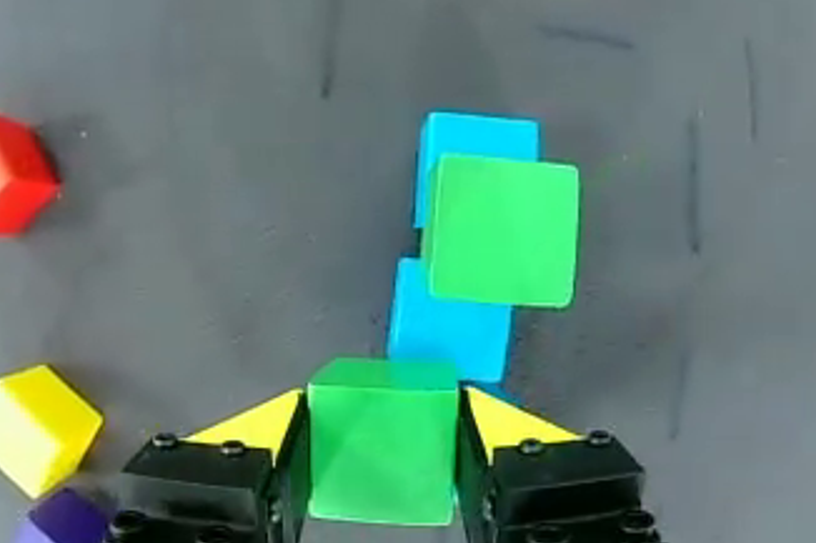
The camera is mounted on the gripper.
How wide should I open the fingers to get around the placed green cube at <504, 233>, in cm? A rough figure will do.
3 centimetres.
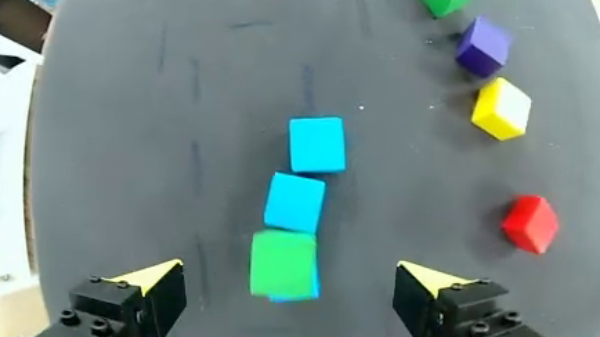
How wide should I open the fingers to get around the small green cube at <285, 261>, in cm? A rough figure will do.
3 centimetres.
